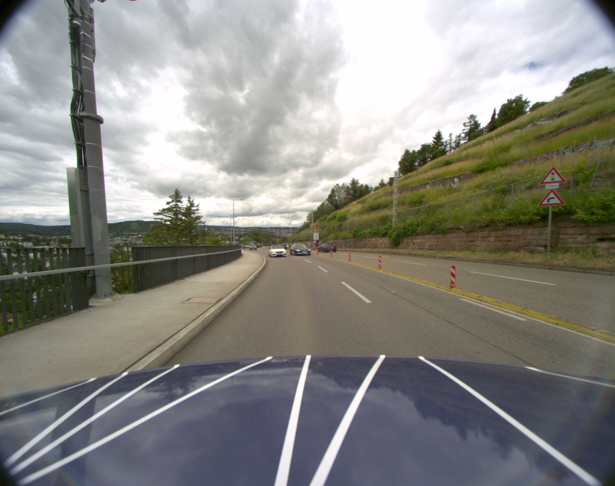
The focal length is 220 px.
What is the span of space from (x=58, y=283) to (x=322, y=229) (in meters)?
49.6

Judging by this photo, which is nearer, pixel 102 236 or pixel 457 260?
pixel 102 236

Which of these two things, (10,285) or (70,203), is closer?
(10,285)

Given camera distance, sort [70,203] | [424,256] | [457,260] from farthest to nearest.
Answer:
[424,256]
[457,260]
[70,203]

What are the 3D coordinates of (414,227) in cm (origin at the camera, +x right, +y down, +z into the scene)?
(989, -138, 2007)

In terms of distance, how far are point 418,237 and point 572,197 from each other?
973cm

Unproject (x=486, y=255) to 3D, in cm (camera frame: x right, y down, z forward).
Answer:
(1056, 73, 1279)

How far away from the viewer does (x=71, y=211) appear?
4.95 metres

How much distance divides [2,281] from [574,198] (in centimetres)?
1777

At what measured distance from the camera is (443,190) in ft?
89.8

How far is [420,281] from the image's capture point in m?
8.37

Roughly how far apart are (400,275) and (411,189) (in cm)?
2767

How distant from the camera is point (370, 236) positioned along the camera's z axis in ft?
89.9

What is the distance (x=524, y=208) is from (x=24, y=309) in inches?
707

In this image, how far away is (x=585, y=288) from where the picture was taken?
21.2 ft

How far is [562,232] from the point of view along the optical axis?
32.2 ft

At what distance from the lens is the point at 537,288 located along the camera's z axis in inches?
258

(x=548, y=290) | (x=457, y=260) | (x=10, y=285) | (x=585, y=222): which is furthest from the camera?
(x=457, y=260)

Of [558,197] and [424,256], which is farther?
[424,256]

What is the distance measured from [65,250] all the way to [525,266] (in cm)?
1647

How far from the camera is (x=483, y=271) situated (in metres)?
10.1

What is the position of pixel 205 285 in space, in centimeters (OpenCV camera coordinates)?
(-370, 157, 802)

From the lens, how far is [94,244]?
5.10 meters
